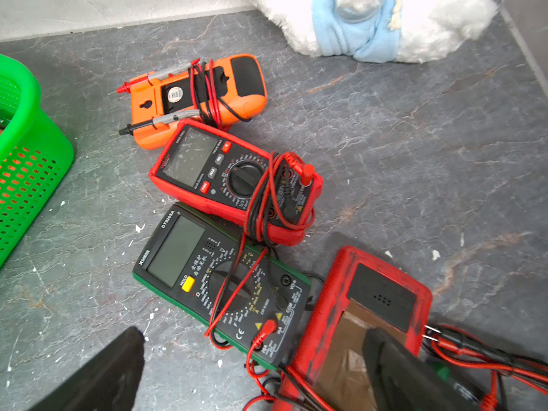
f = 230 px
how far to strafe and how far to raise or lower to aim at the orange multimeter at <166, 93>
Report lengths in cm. left: 11.6 centimeters, then up: 7.7 centimeters
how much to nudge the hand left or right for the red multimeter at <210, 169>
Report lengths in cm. left: 5.1 centimeters
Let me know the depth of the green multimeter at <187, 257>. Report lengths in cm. 22.9 centimeters
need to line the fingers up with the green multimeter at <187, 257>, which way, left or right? left
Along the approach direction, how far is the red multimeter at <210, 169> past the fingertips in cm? 16.3 centimeters
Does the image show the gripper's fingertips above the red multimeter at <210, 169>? no
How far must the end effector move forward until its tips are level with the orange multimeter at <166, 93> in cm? 24.9 centimeters
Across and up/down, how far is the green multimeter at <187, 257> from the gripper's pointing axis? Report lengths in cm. left: 7.3 centimeters, then down: 5.7 centimeters
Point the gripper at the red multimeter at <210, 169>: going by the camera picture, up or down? up
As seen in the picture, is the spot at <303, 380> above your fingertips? no
